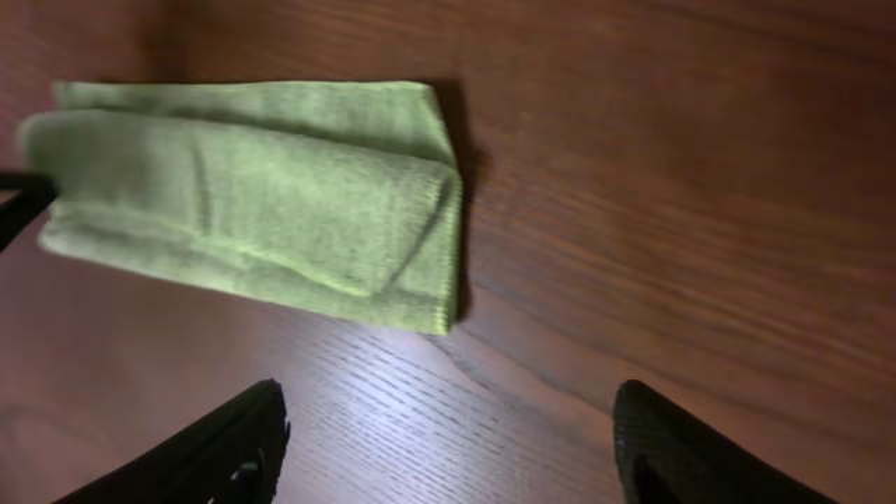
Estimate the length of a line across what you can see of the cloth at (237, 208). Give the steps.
True span: about 12.5 cm
Endpoints: (234, 292), (243, 84)
Span in the image = sqrt((243 - 234)^2 + (292 - 84)^2) = 208 px
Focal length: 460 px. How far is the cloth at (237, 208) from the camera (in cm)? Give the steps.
Depth = focal length * true span / span in the image = 460 * 12.5 / 208 = 27.6 cm
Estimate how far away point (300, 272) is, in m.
0.25
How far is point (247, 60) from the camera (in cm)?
27.0
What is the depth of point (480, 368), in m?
0.23
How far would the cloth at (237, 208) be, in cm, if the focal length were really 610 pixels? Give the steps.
Depth = focal length * true span / span in the image = 610 * 12.5 / 208 = 36.7 cm
